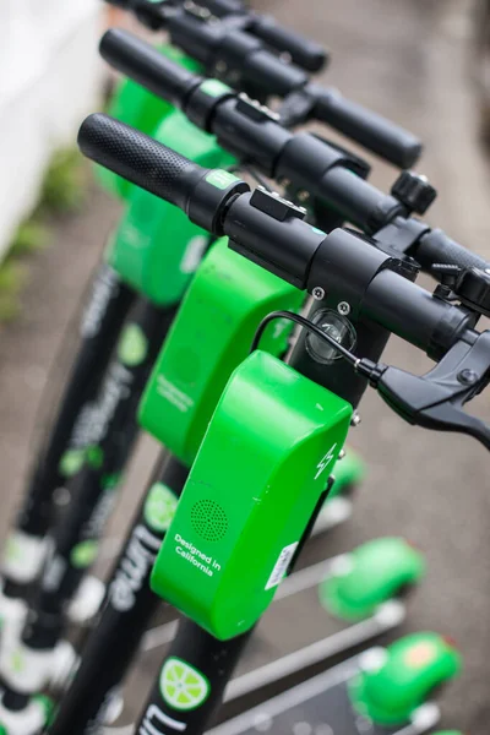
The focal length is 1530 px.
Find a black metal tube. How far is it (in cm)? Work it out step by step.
Position in the image: (97, 477)
Endpoints: (36, 648), (156, 308)
Span in pixels = sqrt((156 - 36)**2 + (648 - 308)**2) = 361 px
Actual span ~ 43.2 cm
Depth = focal length * actual span / span in pixels = 1530 * 43.2 / 361 = 183.1 cm
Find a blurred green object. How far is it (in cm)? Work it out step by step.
Position in the image: (403, 676)
Endpoints: (357, 708), (452, 644)
Span in pixels = sqrt((452 - 357)**2 + (708 - 644)**2) = 115 px
Actual span ~ 15.3 cm
Depth = focal length * actual span / span in pixels = 1530 * 15.3 / 115 = 203.6 cm
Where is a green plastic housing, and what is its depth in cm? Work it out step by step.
Position in the image: (250, 495)
Endpoints: (199, 622), (297, 373)
Span in pixels = sqrt((297 - 199)**2 + (622 - 373)**2) = 268 px
Actual span ~ 21.9 cm
Depth = focal length * actual span / span in pixels = 1530 * 21.9 / 268 = 125.0 cm
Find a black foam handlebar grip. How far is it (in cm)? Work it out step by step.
Position in the image: (140, 159)
Endpoints: (81, 126), (192, 189)
Span in pixels = sqrt((192 - 81)**2 + (189 - 126)**2) = 128 px
Actual span ~ 10.8 cm
Depth = focal length * actual span / span in pixels = 1530 * 10.8 / 128 = 129.1 cm
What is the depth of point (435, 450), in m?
2.664
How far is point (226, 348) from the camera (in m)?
1.357
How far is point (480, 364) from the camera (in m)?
1.199
